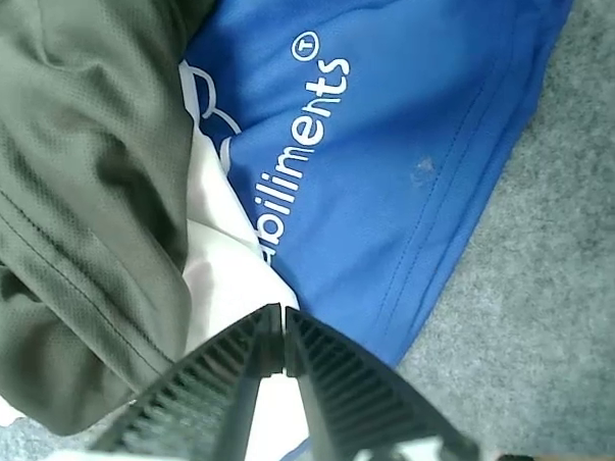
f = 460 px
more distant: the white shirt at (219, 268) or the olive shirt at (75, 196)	the white shirt
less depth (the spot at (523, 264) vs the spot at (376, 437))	the spot at (376, 437)
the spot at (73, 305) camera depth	17.8 cm
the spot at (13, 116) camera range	15.9 cm
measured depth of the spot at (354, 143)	19.9 cm
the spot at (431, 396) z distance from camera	22.4 cm
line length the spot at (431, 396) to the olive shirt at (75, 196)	18.0 cm
